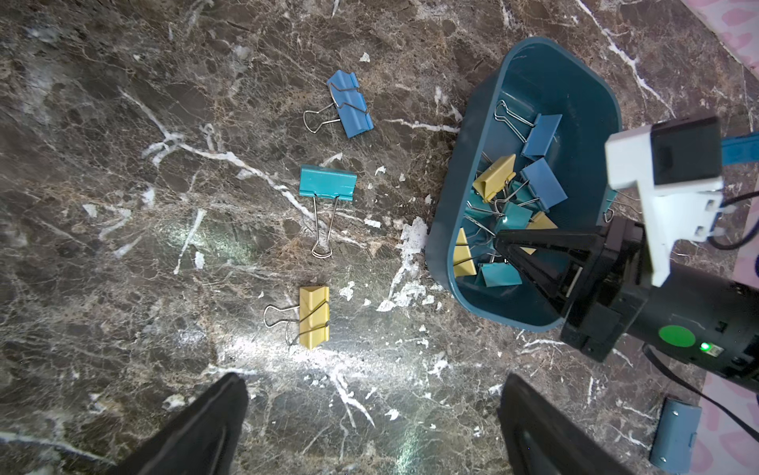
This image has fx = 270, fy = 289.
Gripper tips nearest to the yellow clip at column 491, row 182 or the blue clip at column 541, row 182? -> The yellow clip is closer.
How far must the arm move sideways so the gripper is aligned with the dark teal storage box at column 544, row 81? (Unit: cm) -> Roughly 18.4 cm to the right for the dark teal storage box.
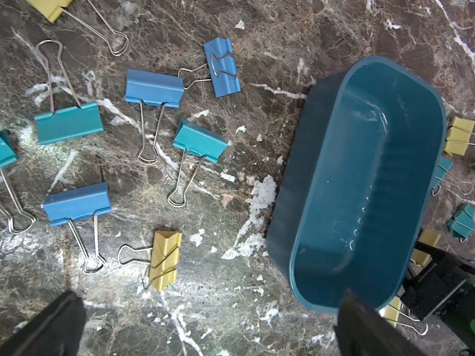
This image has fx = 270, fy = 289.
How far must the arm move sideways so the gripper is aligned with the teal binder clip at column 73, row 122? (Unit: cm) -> Roughly 11.3 cm to the left for the teal binder clip at column 73, row 122.
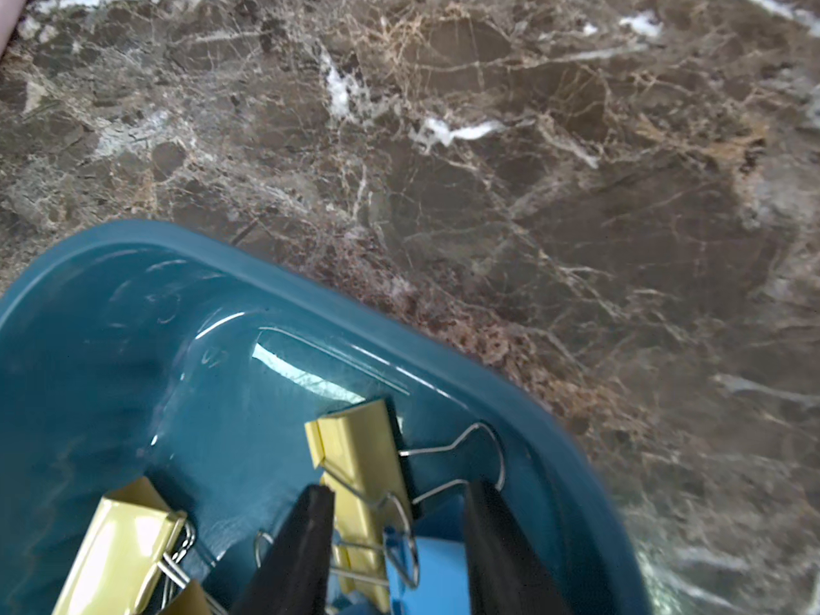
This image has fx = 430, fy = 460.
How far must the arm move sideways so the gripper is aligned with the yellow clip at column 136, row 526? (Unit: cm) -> Roughly 8.7 cm to the left for the yellow clip at column 136, row 526.
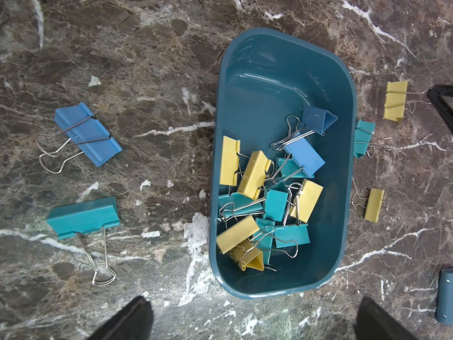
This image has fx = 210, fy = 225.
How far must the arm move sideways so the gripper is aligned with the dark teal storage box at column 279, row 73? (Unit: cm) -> Roughly 3.4 cm to the right for the dark teal storage box at column 279, row 73.
